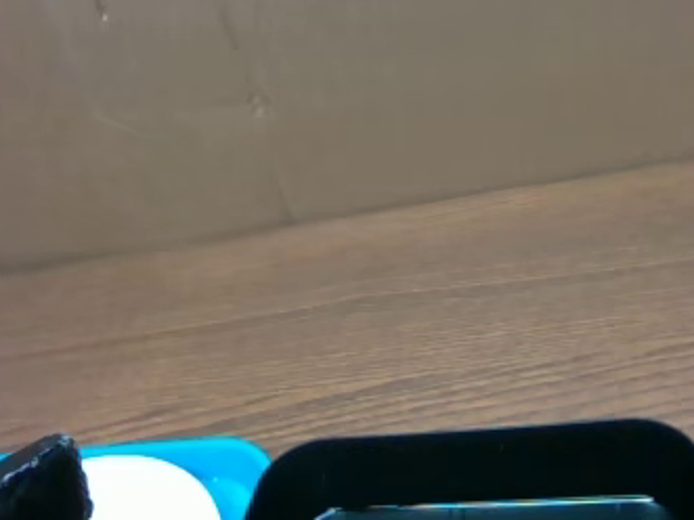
Q1. my fingertips and the blue tray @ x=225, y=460, less than 0.68 m apart? Yes or no?
A1. yes

